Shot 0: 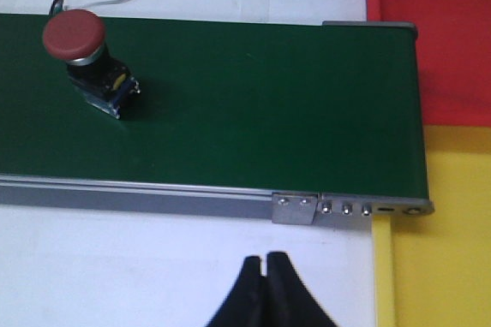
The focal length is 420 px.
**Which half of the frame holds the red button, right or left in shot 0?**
left

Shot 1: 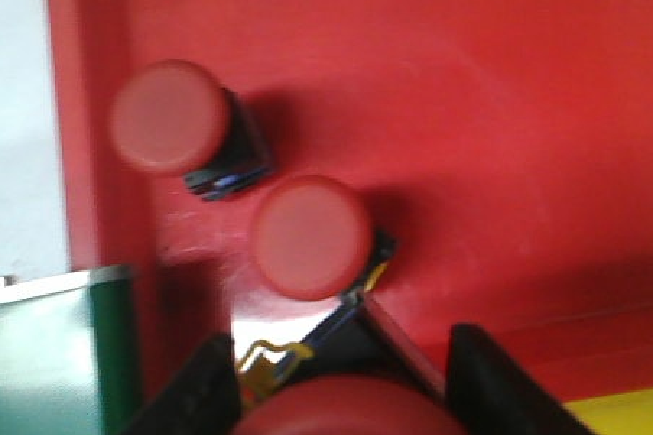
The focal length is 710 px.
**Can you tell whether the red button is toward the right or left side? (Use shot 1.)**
left

